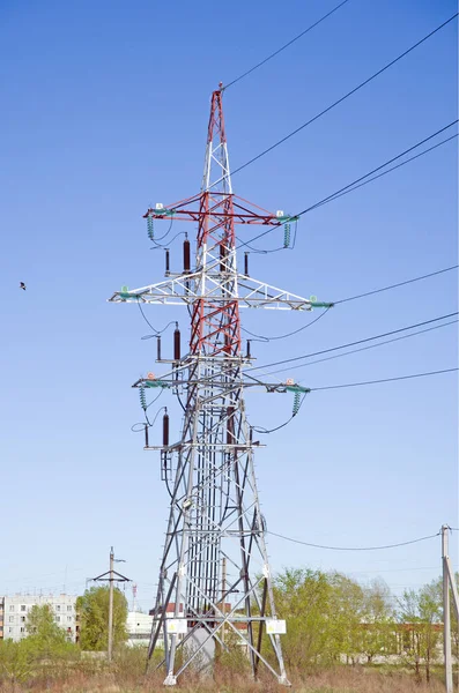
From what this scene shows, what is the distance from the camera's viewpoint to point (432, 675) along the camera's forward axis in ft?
165

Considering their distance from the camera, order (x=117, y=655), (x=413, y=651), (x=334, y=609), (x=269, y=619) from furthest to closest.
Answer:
(x=334, y=609) > (x=413, y=651) > (x=117, y=655) > (x=269, y=619)

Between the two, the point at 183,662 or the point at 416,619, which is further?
the point at 416,619

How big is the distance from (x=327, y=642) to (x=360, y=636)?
21351mm

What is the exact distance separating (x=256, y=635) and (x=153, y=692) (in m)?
25.0

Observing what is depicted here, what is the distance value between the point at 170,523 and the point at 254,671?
17.6 ft

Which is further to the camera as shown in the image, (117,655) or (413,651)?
(413,651)

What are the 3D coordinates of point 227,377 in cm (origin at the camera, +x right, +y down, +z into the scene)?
(-8, 102, 3678)

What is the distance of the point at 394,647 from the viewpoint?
6575 cm

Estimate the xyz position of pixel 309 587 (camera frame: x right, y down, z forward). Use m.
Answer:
(4.41, 13.33, 61.38)

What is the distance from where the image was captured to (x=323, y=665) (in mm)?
44438

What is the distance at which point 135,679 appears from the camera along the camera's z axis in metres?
36.8

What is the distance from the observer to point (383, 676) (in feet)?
144

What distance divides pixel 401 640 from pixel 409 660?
11.5ft

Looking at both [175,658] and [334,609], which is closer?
[175,658]

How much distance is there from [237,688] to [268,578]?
11.4ft

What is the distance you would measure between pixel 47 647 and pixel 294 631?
1254 cm

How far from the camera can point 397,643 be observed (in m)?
63.8

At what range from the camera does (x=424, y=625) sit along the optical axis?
59.3m

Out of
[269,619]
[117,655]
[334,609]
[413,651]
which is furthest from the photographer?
[334,609]

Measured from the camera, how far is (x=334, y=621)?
64.1 meters

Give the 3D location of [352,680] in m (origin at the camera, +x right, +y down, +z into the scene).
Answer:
(4.21, 11.50, 38.12)

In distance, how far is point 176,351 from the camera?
123 feet
